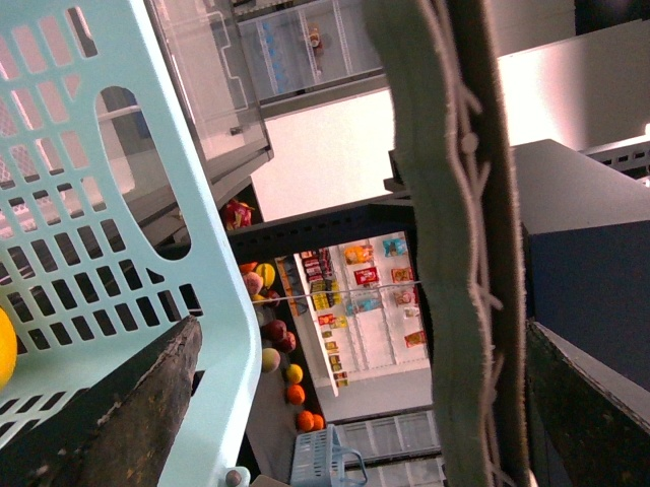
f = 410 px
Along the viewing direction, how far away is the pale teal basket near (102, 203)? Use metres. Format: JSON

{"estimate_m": 0.275}

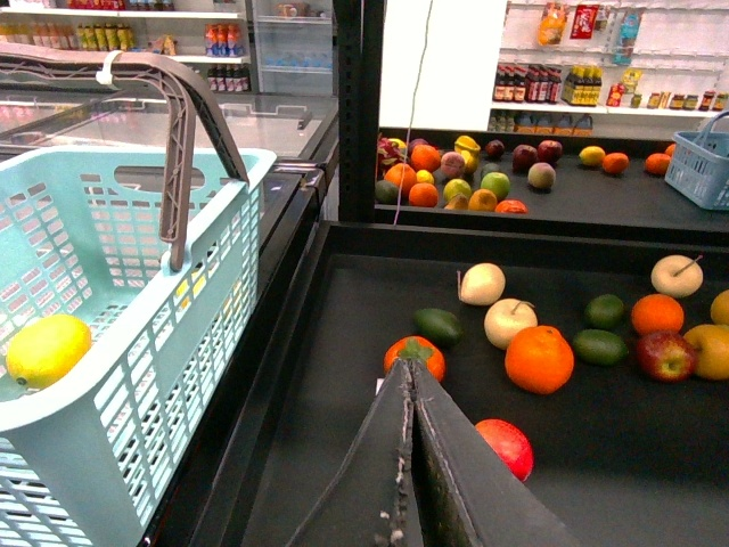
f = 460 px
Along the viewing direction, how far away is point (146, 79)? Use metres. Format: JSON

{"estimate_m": 0.276}

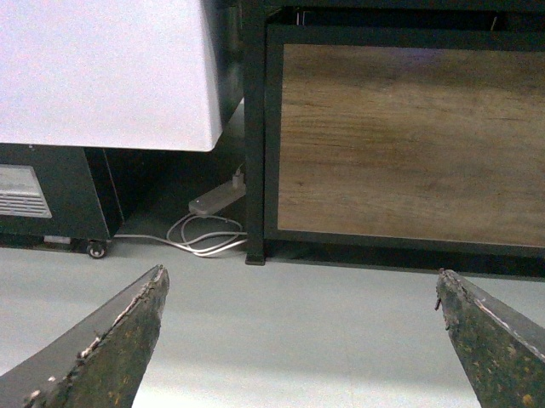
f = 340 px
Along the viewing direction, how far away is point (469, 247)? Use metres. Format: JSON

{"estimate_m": 0.784}

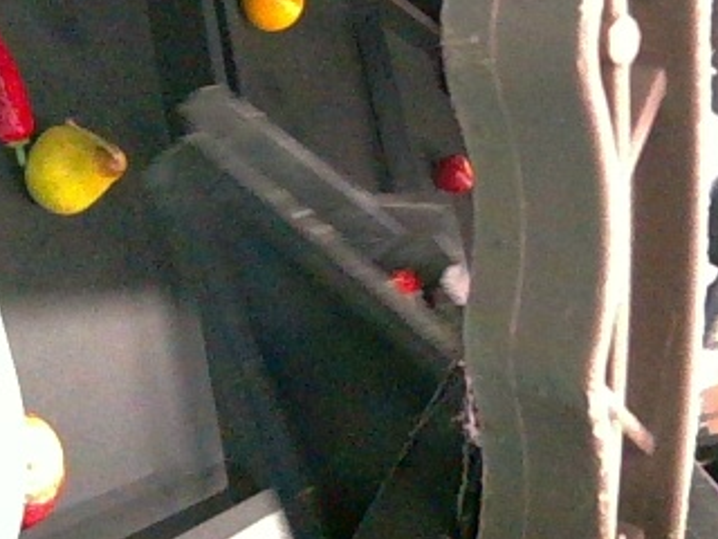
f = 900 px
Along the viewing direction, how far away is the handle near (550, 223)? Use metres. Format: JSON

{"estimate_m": 0.063}

